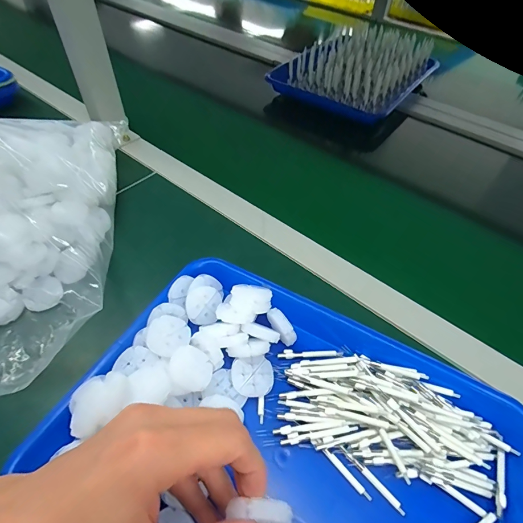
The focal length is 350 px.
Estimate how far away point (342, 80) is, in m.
0.659
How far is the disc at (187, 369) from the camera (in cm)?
27.0
